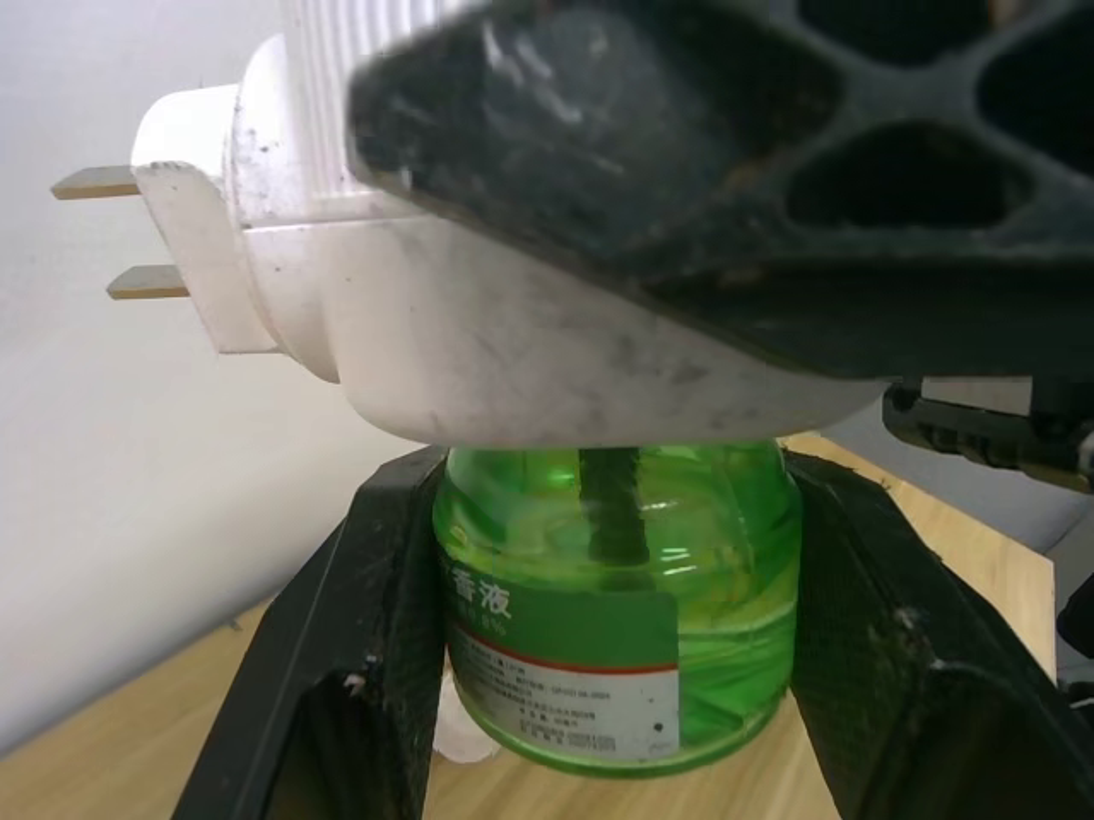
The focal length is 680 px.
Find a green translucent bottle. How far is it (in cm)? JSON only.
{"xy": [621, 581], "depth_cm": 6.1}
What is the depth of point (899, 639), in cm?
5.8
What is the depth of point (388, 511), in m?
0.071
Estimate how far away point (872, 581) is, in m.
0.062
